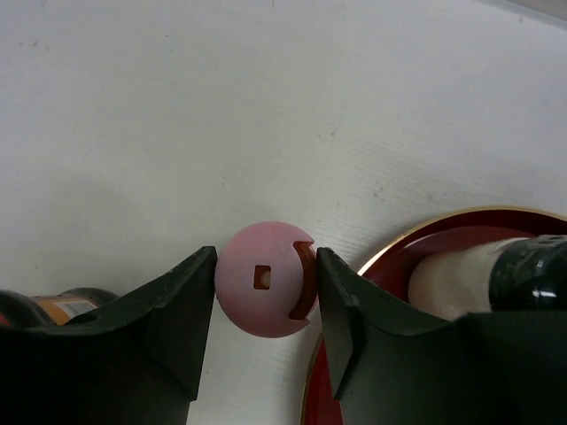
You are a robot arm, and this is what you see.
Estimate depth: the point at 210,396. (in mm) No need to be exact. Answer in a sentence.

Measured from the camera, the point at 210,396 is 233 mm away.

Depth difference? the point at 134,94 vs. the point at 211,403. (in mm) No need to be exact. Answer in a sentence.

How much farther the point at 134,94 is than the point at 211,403 from the camera: 38 mm.

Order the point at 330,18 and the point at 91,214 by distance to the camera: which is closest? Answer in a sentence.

The nearer to the camera, of the point at 330,18 and the point at 91,214, is the point at 91,214.

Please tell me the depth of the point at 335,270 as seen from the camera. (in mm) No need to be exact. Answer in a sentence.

The camera is separated from the point at 335,270 by 115 mm.

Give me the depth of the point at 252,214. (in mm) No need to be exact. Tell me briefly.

The scene depth at the point at 252,214 is 259 mm.

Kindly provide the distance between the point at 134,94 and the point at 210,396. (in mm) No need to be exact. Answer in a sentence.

The straight-line distance between the point at 134,94 and the point at 210,396 is 232 mm.

